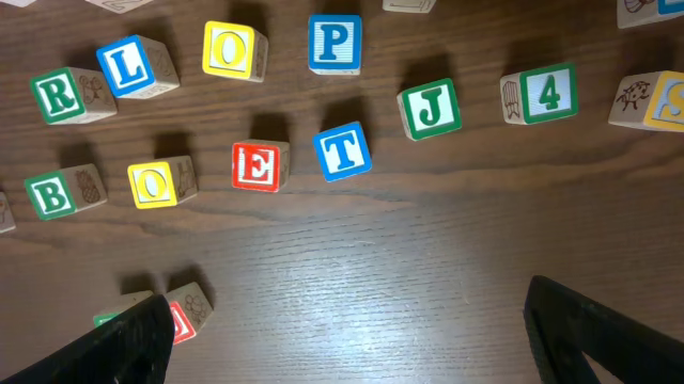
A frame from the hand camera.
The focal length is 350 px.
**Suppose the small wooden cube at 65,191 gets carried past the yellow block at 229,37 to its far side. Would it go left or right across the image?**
right

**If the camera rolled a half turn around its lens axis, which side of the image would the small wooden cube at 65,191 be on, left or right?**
right

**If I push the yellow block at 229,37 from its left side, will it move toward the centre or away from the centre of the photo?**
toward the centre

